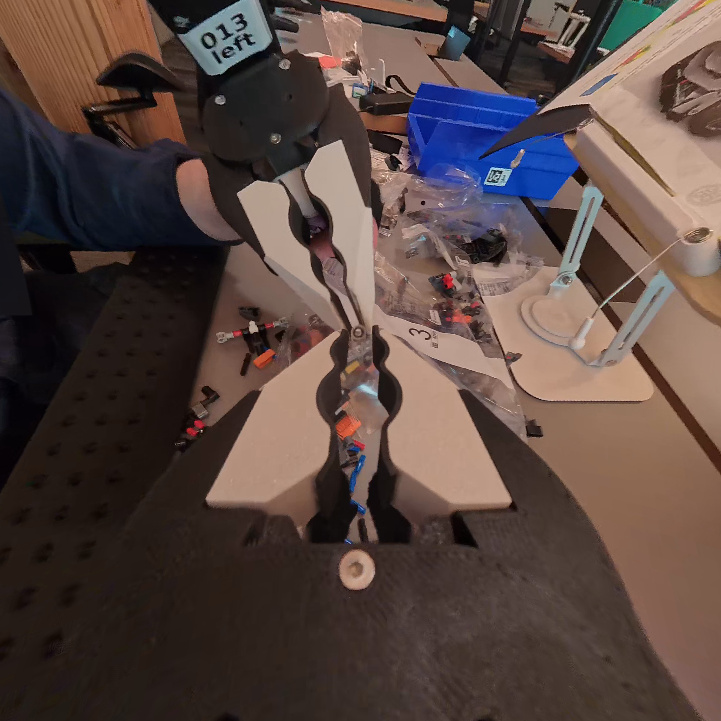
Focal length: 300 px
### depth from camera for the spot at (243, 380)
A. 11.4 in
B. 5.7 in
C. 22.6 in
A. 11.4 in

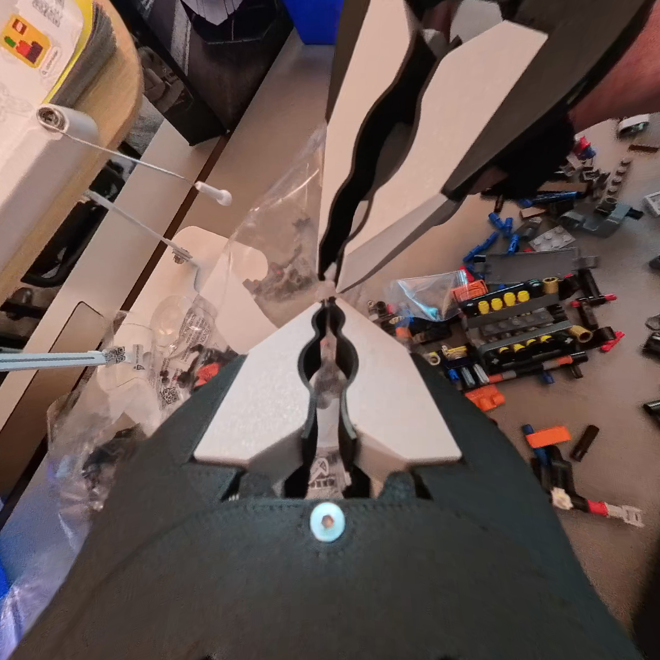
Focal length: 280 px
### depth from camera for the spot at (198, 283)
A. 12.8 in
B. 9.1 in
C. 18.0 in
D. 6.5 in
A. 12.8 in

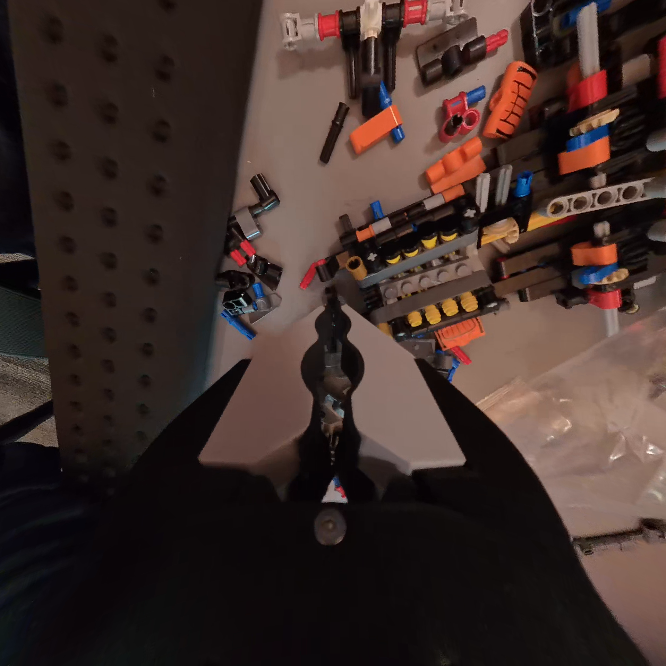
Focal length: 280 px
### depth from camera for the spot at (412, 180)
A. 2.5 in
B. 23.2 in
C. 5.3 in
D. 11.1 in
C. 5.3 in

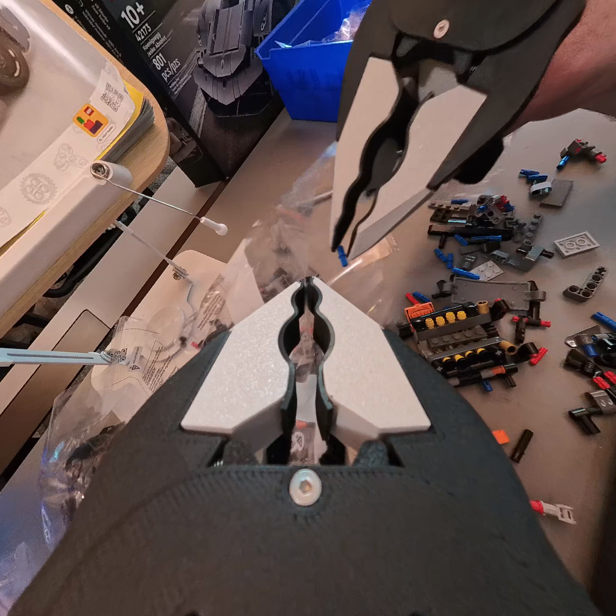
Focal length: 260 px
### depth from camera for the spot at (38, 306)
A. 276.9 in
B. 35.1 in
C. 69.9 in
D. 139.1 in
C. 69.9 in

